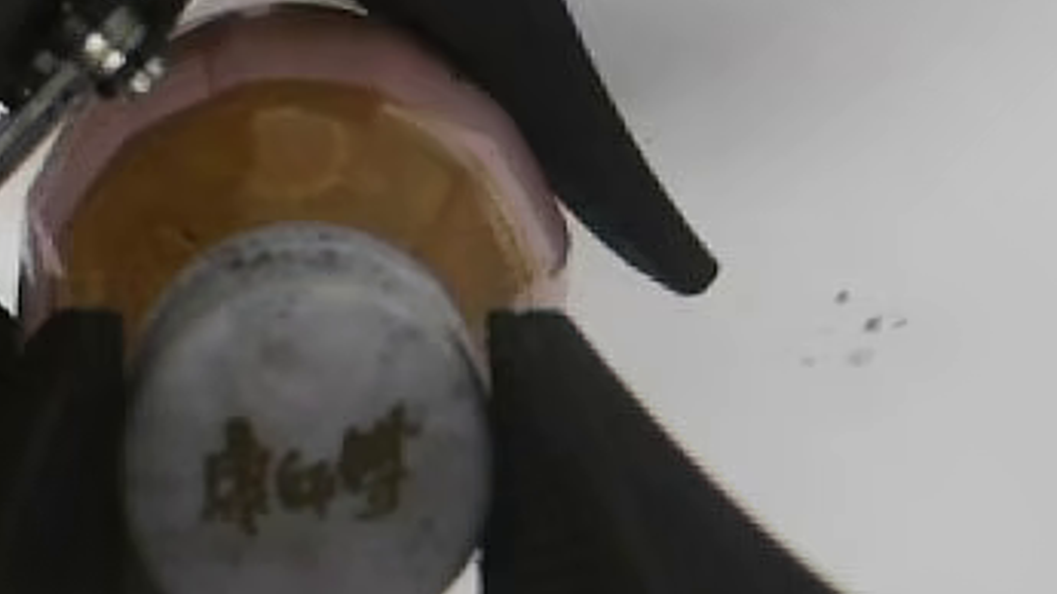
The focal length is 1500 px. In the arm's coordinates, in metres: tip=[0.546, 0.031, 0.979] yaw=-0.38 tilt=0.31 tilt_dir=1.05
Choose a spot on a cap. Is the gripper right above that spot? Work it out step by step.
Cap: at (304, 463)
Where the gripper would land: (311, 430)
Gap right in the image: about -0.002 m
Gap up in the image: about 0.001 m
Image right, in the arm's axes = (cos(yaw), sin(yaw)) = (cos(-0.38), sin(-0.38)) = (0.929, -0.371)
Image up, in the arm's axes = (-sin(yaw), cos(yaw)) = (0.371, 0.929)
Move = gap right * image right + gap up * image up = -0.002 * (0.929, -0.371) + 0.001 * (0.371, 0.929) = (-0.001, 0.002) m
Target = tip + move = (0.546, 0.031) + (-0.001, 0.002) = (0.545, 0.033) m
Length of the move = sqrt((-0.001)^2 + 0.002^2) = 0.002 m
Lined up (within 0.02 m)? 0.002 < 0.02, so yes
